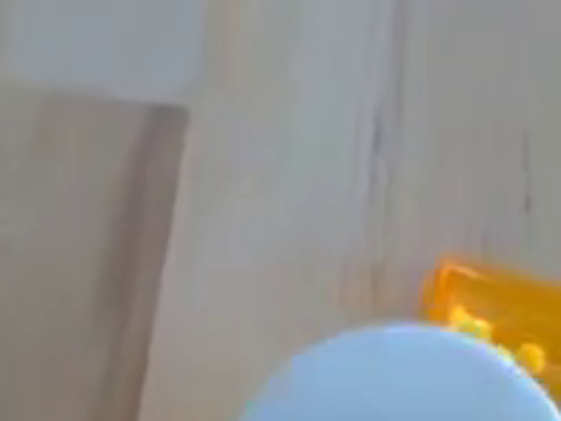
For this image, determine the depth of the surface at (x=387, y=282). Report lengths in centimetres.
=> 18.8cm
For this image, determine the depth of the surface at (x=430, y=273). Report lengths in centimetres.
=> 18.9cm
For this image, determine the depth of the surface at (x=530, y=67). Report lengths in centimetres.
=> 20.9cm
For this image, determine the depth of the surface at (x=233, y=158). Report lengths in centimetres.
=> 19.6cm
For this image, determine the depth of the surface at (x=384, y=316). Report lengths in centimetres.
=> 18.5cm
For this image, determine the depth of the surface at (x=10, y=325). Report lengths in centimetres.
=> 18.0cm
